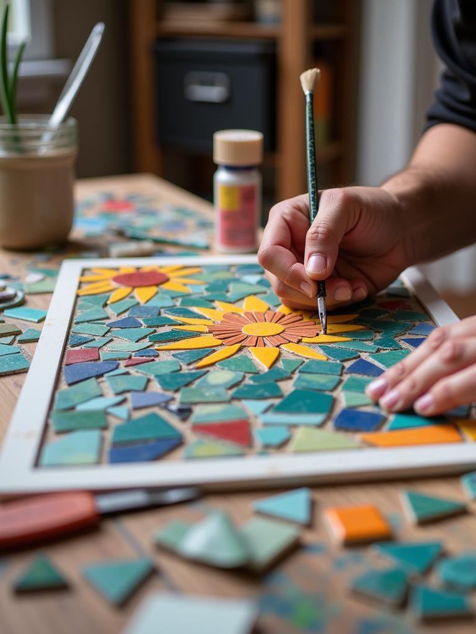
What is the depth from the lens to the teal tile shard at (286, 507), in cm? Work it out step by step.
Edge pixels: (253, 507), (312, 507)
Physical size parallel to the image plane ≈ 3.7 cm
Size in the image = 312 − 253 = 59 px
Focal length ≈ 760 px
Depth = focal length × physical size / size in the image = 760 × 3.7 / 59 = 47.7 cm
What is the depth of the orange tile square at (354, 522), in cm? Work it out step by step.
Edge pixels: (329, 528), (387, 521)
Physical size parallel to the image plane ≈ 3.5 cm
Size in the image = √((387 − 329)² + (528 − 521)²) = 58 px
Depth = focal length × physical size / size in the image = 760 × 3.5 / 58 = 45.9 cm
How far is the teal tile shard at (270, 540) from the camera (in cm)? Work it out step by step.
Edge pixels: (240, 531), (300, 531)
Physical size parallel to the image plane ≈ 3.5 cm
Size in the image = 300 − 240 = 60 px
Depth = focal length × physical size / size in the image = 760 × 3.5 / 60 = 44.3 cm
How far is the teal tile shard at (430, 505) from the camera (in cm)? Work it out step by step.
Edge pixels: (400, 496), (467, 512)
Physical size parallel to the image plane ≈ 4.3 cm
Size in the image = √((467 − 400)² + (512 − 496)²) = 69 px
Depth = focal length × physical size / size in the image = 760 × 4.3 / 69 = 47.4 cm
